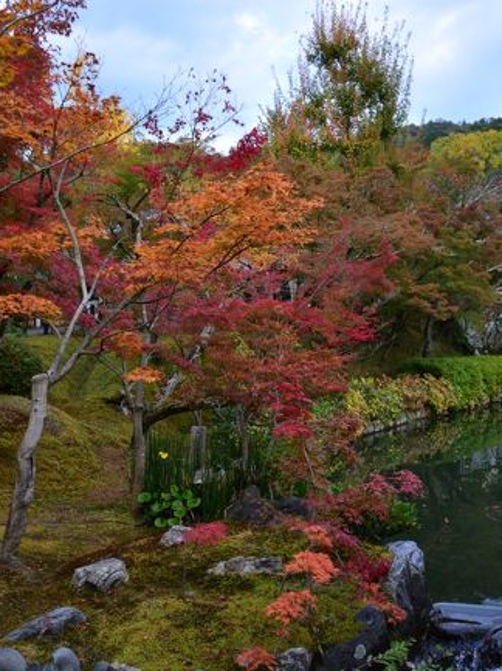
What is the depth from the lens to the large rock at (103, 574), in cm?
443.0
